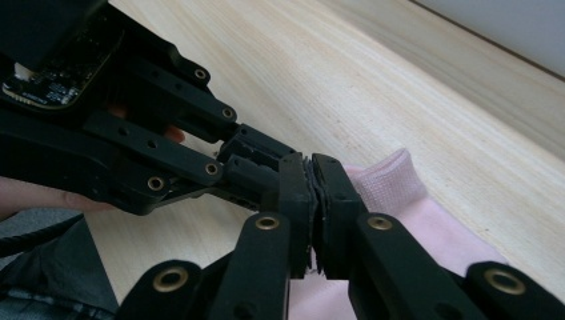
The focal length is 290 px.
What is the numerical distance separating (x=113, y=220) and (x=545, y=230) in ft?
0.719

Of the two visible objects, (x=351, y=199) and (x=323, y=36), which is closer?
(x=351, y=199)

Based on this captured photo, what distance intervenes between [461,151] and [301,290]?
0.108 meters

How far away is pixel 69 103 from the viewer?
86 mm

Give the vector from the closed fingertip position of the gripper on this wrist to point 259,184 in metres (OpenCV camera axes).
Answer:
(-0.019, 0.004, 0.011)

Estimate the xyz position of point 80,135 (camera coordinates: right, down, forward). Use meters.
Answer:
(-0.060, -0.007, 0.086)

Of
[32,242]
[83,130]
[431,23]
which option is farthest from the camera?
[32,242]

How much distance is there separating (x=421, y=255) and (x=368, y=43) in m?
0.168

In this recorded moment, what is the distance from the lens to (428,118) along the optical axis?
16.2cm

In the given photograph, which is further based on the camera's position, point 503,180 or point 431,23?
point 431,23

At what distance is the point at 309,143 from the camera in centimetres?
16.8

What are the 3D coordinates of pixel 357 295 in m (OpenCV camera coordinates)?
(0.018, 0.033, 0.070)

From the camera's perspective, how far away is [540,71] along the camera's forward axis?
162 mm

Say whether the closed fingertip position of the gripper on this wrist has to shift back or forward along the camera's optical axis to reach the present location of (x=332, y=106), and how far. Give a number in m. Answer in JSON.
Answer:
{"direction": "forward", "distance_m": 0.063}

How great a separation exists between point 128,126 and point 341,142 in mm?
109

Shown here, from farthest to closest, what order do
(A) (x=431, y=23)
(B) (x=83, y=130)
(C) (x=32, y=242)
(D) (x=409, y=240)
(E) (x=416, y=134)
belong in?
(C) (x=32, y=242) → (A) (x=431, y=23) → (E) (x=416, y=134) → (B) (x=83, y=130) → (D) (x=409, y=240)

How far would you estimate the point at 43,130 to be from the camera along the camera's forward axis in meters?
0.082

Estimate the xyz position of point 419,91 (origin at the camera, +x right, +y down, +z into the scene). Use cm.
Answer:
(8.1, -4.0, 17.0)

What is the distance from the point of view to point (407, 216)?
0.419 feet

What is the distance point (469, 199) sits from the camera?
0.140m

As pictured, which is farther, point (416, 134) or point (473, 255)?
point (416, 134)

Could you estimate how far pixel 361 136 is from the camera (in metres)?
0.164

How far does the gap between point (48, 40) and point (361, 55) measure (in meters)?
0.165

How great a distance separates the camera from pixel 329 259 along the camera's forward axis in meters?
0.075

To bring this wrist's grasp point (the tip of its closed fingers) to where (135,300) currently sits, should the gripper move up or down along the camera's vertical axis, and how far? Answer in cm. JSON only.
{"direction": "down", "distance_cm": 1.8}

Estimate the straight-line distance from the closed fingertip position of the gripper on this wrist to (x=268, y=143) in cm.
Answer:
3.1

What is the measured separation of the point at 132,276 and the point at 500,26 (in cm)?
24.4
